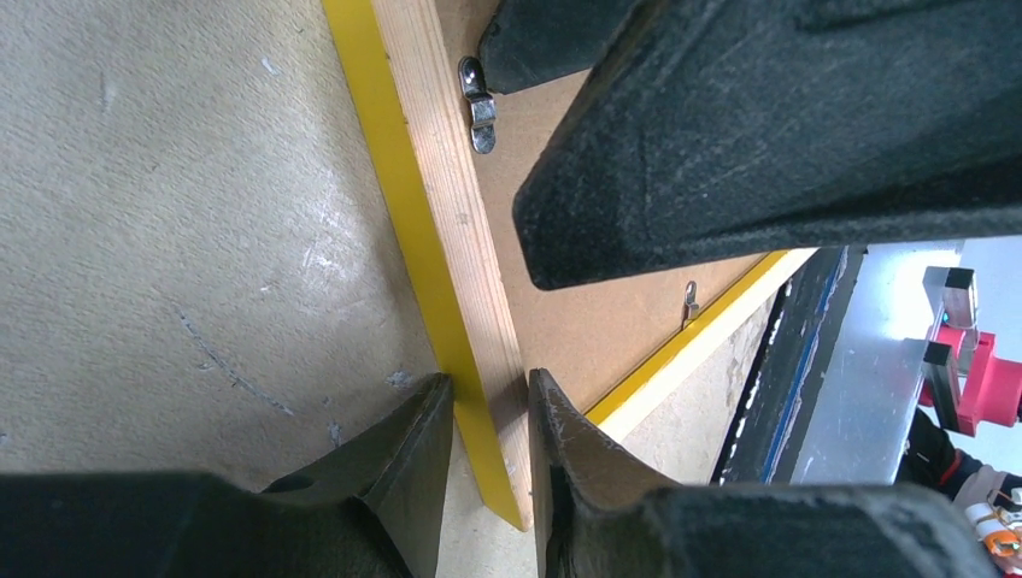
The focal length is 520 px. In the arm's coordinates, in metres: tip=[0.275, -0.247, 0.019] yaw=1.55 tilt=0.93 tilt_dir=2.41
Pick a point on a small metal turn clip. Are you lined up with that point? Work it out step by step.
Small metal turn clip: at (470, 69)
Going straight down, the gripper lands at: (491, 381)
Gap right in the picture ≈ -0.007 m
Gap up in the picture ≈ 0.083 m
Picture right, in the arm's axes = (cos(yaw), sin(yaw)) = (cos(1.55), sin(1.55)) = (0.021, 1.000)
Picture up, in the arm's axes = (-sin(yaw), cos(yaw)) = (-1.000, 0.021)
Move = gap right × picture right + gap up × picture up = -0.007 × (0.021, 1.000) + 0.083 × (-1.000, 0.021) = (-0.083, -0.005) m
Goal = tip + move = (0.275, -0.247) + (-0.083, -0.005) = (0.192, -0.252) m
Length of the move = √((-0.083)² + (-0.005)²) = 0.083 m
Lined up (within 0.02 m)? 0.083 ≥ 0.02, so no
